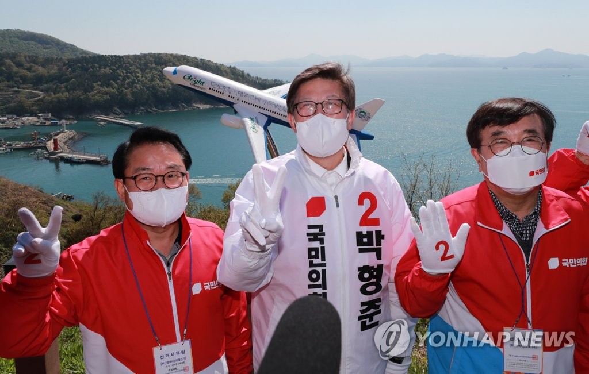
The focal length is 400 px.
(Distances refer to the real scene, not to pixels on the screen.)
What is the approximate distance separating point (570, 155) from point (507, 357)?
63.7 inches

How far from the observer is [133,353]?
89.7 inches

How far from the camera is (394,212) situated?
2.65 meters

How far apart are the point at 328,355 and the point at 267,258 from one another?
1478 mm

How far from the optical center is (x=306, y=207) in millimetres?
2525

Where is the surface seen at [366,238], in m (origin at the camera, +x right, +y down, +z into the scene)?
(0.45, 0.32, 2.52)

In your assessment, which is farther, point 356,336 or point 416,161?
point 416,161

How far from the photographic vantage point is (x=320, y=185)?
259 cm

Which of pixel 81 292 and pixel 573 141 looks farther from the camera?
pixel 573 141

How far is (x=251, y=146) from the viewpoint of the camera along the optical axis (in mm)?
28219

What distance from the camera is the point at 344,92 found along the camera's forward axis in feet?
8.80

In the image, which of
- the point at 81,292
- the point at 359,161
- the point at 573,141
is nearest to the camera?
the point at 81,292

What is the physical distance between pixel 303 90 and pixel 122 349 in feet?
6.21

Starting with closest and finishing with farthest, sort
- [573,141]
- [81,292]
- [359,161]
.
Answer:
[81,292] → [359,161] → [573,141]

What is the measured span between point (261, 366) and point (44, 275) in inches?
70.1

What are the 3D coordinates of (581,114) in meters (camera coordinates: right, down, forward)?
(45.55, -11.61, 64.31)

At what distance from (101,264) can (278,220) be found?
109 centimetres

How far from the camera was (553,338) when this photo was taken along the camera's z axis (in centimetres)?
233

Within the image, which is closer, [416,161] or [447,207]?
[447,207]

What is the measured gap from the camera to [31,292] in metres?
1.99

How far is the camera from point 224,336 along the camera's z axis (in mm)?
2549

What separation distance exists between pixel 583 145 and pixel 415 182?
1293 centimetres

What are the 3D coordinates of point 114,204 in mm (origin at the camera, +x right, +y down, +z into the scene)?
(-15368, 1520, 34500)
